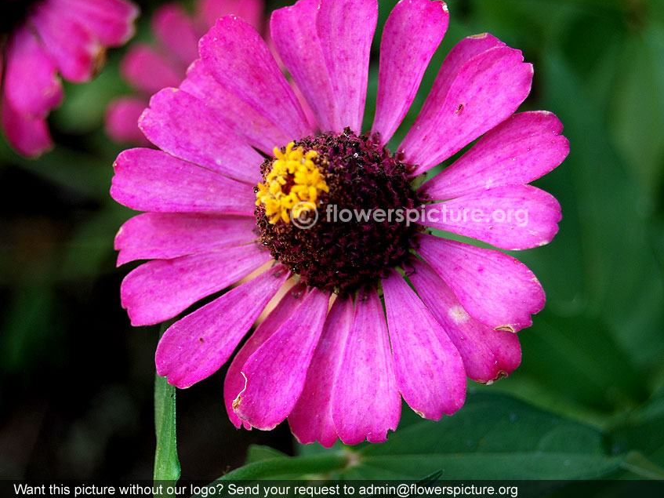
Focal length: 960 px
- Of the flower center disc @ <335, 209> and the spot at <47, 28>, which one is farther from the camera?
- the spot at <47, 28>
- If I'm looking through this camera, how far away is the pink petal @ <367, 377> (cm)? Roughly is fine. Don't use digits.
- twelve centimetres
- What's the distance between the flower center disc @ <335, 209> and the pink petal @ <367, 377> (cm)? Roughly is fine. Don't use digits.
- two centimetres
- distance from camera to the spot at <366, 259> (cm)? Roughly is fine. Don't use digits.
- twelve centimetres
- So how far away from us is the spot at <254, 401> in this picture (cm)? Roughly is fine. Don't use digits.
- twelve centimetres
